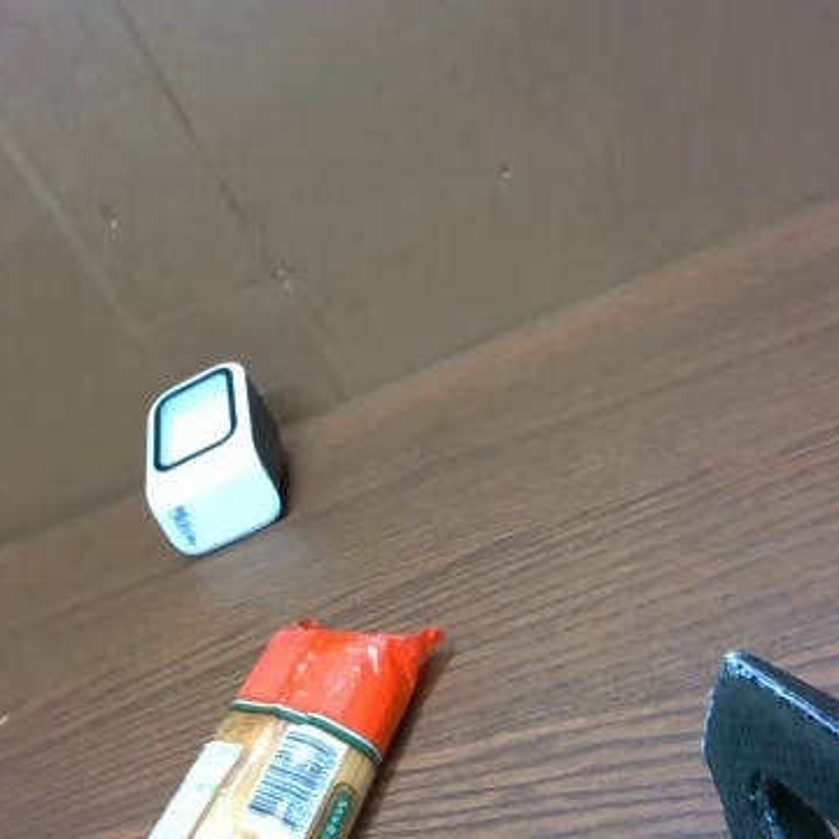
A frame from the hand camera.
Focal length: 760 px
### Compute the left/right, up/down and forward/back components of the move to the orange-ended packet, in the hand frame.
A: 2.3 cm right / 17.9 cm up / 13.7 cm forward
B: 2.3 cm left / 17.9 cm up / 13.7 cm forward
C: 2.3 cm left / 17.9 cm down / 13.7 cm forward
D: 2.3 cm right / 17.9 cm down / 13.7 cm forward
C

